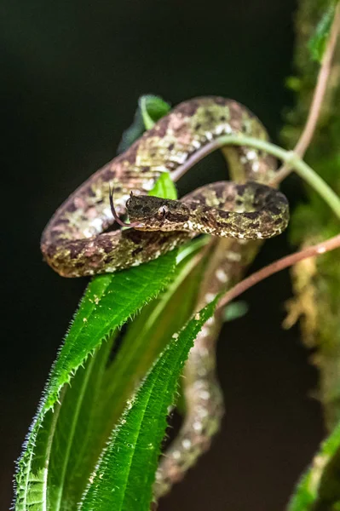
Q1. What depth does the camera see the green leaf at (143, 119) at?
A1. I'd estimate 0.299m.

Q2. Estimate how far the green leaf at (143, 119) lies from the spot at pixel (77, 5) in the physical scene.
A2. roughly 0.075m

Q3. Work out how far the spot at pixel (248, 168) is from the camera's viewpoint.
A3. It's 0.318m away.

Q4. Now find how far the spot at pixel (136, 73) is from the spot at pixel (248, 168).
A4. Just about 0.078m.

